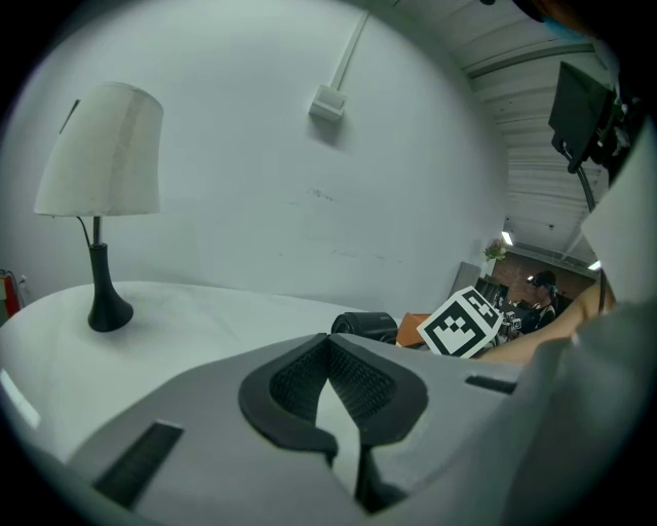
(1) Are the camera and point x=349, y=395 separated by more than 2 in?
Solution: Yep
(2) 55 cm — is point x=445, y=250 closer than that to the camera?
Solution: Nope
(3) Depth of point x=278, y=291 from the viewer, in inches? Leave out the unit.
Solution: 17.6
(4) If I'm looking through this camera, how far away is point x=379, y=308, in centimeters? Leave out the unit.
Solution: 62.5
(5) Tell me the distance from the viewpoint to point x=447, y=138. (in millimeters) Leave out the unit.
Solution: 531
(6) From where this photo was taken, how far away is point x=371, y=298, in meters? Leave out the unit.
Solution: 0.591
